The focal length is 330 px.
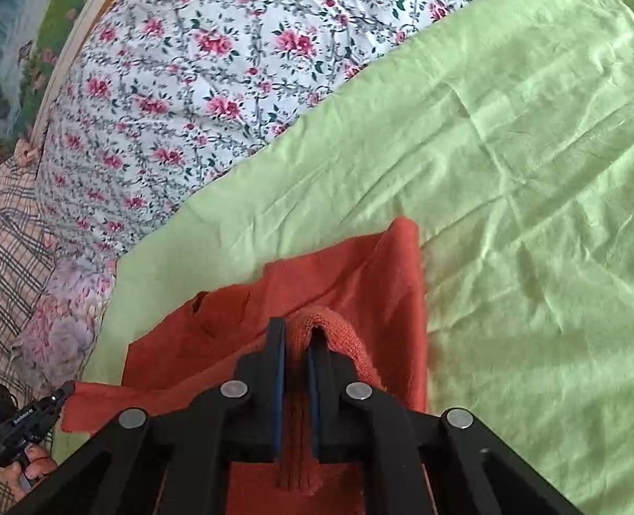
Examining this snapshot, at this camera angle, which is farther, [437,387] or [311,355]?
[437,387]

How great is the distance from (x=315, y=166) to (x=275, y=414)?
0.345 metres

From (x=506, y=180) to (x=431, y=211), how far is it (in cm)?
6.2

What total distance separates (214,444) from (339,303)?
0.184 m

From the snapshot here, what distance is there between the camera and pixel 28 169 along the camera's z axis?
68.3cm

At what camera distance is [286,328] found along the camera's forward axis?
11.6 centimetres

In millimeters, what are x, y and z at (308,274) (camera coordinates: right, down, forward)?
(-7, 15, 290)

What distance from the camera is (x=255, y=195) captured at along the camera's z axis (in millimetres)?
442

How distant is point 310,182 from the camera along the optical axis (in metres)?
0.378

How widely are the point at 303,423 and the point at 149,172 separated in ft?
1.838

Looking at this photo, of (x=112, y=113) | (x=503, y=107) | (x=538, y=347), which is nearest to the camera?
(x=538, y=347)

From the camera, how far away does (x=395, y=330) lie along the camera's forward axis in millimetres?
187

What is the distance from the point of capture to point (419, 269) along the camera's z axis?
0.201 m

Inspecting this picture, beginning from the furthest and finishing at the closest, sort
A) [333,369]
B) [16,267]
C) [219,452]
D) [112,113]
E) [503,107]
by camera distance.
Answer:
[16,267] > [112,113] > [503,107] > [333,369] > [219,452]

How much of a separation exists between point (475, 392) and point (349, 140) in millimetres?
294

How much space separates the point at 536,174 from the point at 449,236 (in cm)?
7.6

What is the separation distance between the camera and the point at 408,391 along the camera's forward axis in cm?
15.7

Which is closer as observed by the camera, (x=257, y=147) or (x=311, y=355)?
(x=311, y=355)

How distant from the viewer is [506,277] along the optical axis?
165mm

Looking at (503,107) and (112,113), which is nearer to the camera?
(503,107)

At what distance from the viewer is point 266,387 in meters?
0.084

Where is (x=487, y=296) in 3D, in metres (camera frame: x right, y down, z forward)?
(0.097, 0.023, 0.168)

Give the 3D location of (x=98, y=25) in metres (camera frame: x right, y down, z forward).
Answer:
(-0.384, -0.417, 0.381)
